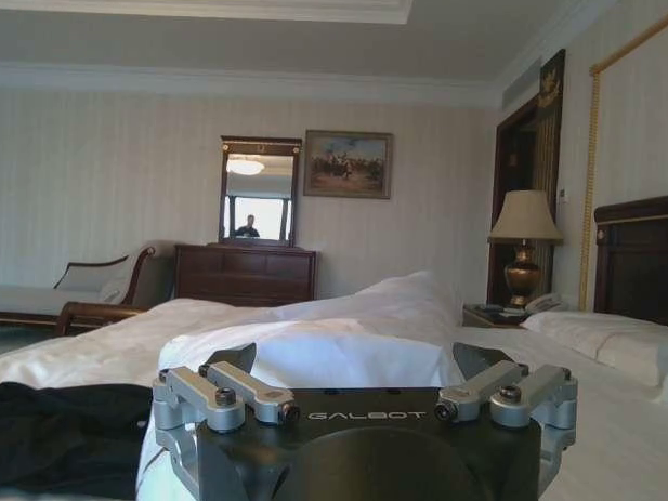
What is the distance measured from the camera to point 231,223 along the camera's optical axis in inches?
152.42

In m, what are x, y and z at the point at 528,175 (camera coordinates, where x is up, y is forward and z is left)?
(0.630, 3.595, -1.639)

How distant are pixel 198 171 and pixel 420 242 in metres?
2.119

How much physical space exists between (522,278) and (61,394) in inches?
96.92

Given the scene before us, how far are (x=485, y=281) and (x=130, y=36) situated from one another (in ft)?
11.659

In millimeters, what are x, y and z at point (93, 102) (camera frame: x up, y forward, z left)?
(1368, 3897, 2213)

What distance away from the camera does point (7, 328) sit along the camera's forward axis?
375.6cm

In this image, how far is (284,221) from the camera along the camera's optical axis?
386.5cm

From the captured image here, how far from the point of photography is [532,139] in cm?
349.3

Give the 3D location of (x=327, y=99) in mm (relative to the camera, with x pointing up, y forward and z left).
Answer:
(1374, 3870, 59)

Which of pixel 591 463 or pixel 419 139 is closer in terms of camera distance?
pixel 591 463

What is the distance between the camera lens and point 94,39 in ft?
10.881

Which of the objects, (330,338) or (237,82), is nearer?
(330,338)

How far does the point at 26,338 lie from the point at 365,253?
115.17 inches

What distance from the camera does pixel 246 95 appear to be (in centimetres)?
387.9

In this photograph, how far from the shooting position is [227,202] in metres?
3.859

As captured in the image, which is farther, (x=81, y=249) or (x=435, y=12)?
(x=81, y=249)

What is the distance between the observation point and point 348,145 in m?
3.868

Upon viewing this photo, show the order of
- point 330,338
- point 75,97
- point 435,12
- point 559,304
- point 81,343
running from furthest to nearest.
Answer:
point 75,97 > point 435,12 > point 559,304 > point 81,343 > point 330,338

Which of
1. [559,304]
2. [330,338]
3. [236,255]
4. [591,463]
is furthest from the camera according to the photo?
[236,255]

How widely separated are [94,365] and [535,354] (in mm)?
1351

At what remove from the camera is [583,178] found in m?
2.383

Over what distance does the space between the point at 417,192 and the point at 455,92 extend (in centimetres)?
96.0
